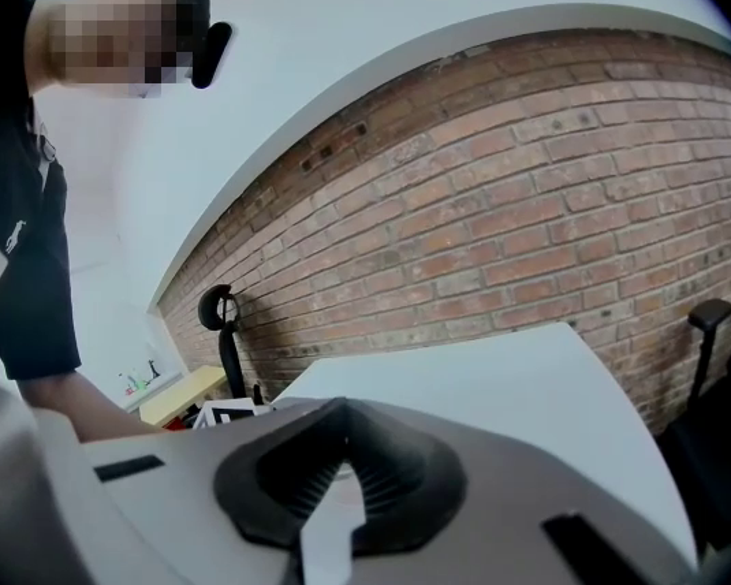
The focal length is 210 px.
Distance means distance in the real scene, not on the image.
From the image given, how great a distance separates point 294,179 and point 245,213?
0.895 ft

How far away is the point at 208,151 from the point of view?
51.5cm

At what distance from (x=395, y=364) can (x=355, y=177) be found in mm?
520

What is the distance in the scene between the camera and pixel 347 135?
1.582 feet

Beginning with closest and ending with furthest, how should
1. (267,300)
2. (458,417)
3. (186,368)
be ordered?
(458,417) → (267,300) → (186,368)

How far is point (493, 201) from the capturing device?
0.406 metres

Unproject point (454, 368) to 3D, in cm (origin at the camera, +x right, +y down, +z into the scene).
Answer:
(20.5, 17.3, 43.9)

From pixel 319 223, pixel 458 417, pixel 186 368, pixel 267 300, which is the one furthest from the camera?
pixel 186 368

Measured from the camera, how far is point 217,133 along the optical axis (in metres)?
0.479

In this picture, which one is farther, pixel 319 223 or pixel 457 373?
pixel 319 223

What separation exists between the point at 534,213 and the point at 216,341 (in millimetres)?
1565

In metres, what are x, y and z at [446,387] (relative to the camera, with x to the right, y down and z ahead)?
(0.169, 0.197, 0.393)

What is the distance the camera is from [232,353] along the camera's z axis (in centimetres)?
64.1

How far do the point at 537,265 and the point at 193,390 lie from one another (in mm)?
1623

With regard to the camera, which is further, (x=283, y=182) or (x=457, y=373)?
(x=283, y=182)

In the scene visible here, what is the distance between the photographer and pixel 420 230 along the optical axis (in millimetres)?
491

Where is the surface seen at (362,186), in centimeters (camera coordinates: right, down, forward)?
(-0.6, -27.9, 51.4)

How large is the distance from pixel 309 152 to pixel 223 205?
38.0 centimetres

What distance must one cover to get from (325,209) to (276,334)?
54.9 centimetres

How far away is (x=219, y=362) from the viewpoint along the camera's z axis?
1188mm

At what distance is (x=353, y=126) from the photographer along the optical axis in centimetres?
46.9

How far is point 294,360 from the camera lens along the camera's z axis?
825 mm
